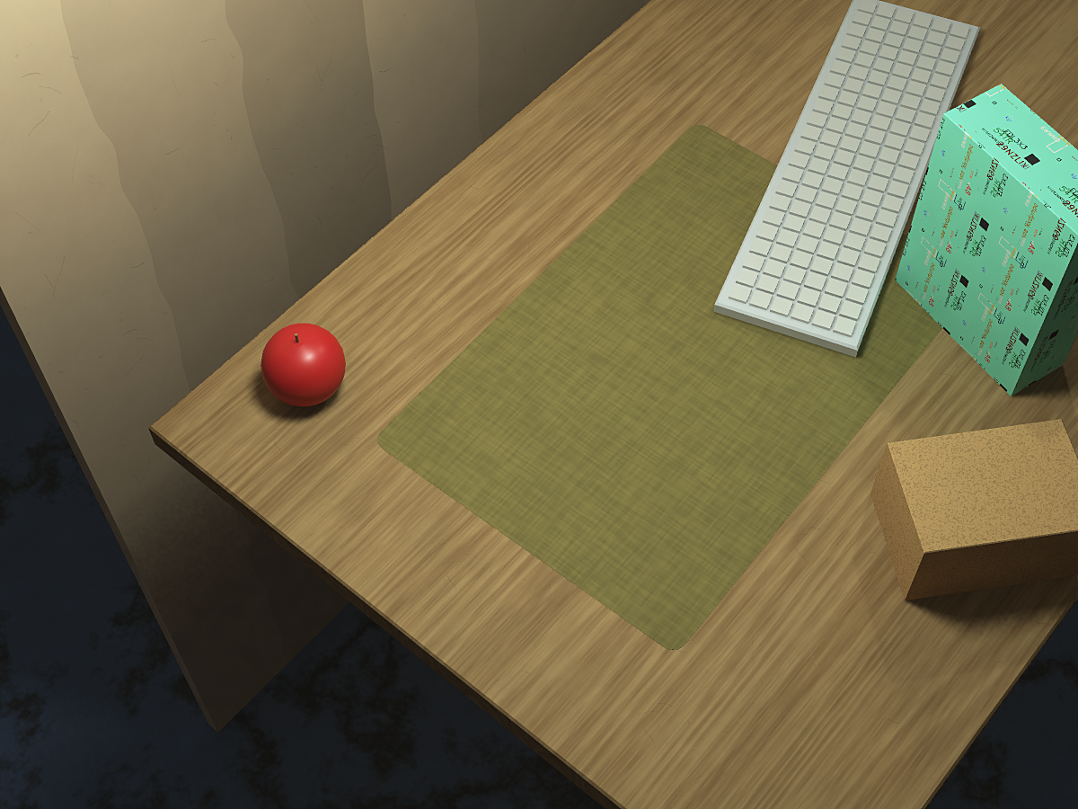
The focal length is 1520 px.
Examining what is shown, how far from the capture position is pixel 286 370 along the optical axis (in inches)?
49.11

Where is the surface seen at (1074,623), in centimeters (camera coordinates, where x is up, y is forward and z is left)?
(-30.9, 215.1, -75.7)

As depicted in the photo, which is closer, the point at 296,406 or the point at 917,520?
the point at 917,520

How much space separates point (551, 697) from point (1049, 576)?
40.2 cm

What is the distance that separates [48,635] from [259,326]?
31.33 inches

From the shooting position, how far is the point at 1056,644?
2.133m

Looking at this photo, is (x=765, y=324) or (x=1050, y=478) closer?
(x=1050, y=478)

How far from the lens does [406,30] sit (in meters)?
1.522

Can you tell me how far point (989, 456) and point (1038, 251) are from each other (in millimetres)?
162

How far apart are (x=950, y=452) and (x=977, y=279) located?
0.557 feet

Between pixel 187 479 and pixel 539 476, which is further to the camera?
pixel 187 479

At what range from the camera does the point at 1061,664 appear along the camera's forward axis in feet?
6.942

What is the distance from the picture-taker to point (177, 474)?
163.8 cm

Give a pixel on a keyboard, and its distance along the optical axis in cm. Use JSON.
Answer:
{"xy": [849, 177], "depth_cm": 141.2}

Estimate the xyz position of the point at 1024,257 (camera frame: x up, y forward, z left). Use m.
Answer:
(0.115, 1.188, -0.379)

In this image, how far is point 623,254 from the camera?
1385 mm

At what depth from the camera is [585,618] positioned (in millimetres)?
1182

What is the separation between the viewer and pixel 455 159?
1736 mm
